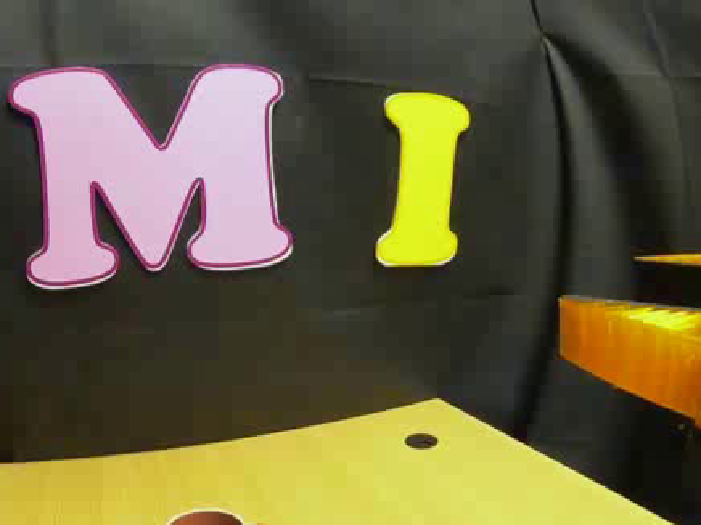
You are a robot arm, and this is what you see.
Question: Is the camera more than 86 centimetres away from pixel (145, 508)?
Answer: no

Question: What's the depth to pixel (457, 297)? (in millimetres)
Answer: 907 millimetres

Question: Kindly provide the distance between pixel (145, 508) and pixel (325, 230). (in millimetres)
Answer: 498 millimetres

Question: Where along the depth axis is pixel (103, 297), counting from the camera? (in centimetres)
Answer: 60 centimetres

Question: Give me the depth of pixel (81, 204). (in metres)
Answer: 0.56 metres

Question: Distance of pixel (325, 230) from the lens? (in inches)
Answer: 30 inches

